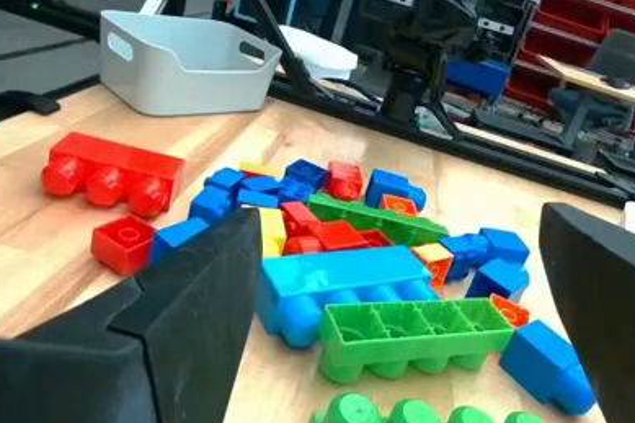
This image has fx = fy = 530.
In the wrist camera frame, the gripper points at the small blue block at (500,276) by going down.
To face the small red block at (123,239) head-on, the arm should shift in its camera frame down.
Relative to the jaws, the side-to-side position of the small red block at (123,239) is 16 cm to the left.
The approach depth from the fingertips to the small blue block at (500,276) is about 26 cm.
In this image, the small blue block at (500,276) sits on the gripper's right.
